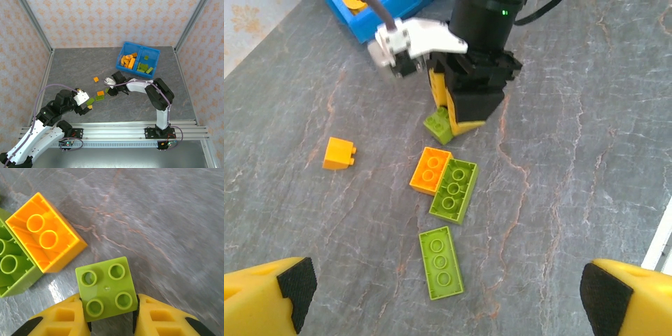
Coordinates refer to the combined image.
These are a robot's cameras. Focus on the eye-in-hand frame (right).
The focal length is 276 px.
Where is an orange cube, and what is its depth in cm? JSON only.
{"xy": [340, 155], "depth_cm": 34.2}
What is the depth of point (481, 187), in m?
0.301
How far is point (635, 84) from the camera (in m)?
0.304
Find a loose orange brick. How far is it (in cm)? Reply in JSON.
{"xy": [431, 170], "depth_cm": 30.0}
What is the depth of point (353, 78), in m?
0.427
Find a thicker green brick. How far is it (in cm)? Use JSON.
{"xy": [454, 191], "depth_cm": 29.5}
